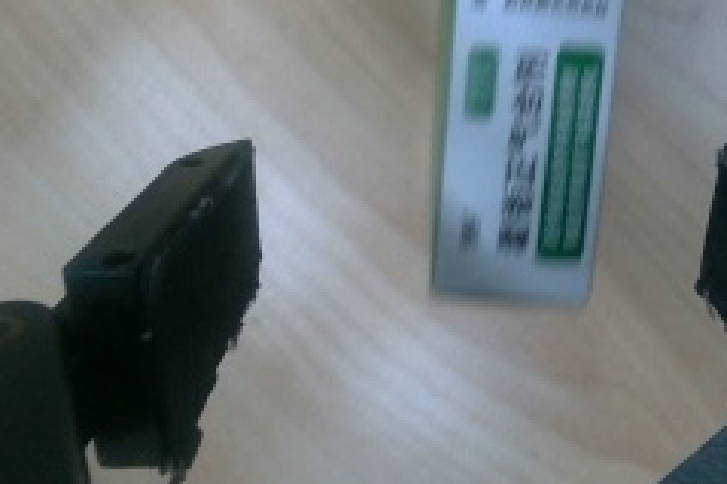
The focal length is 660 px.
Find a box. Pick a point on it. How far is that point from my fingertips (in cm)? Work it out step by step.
Where the fingertips would meet: pixel (468, 193), depth ~ 11.2 cm
Box: pixel (542, 31), depth ~ 10.7 cm
Ahead = object depth - fingertip depth = 10.7 - 11.2 = -0.5 cm
Right of the fingertips ~ 1.2 cm
Down from the fingertips ~ -2.6 cm
Straight-line distance = sqrt(ahead**2 + right**2 + down**2) = sqrt((-0.5)**2 + 1.2**2 + (-2.6)**2) = 2.9 cm
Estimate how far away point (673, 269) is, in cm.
20.9
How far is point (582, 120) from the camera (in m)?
0.108
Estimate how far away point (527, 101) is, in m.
0.108
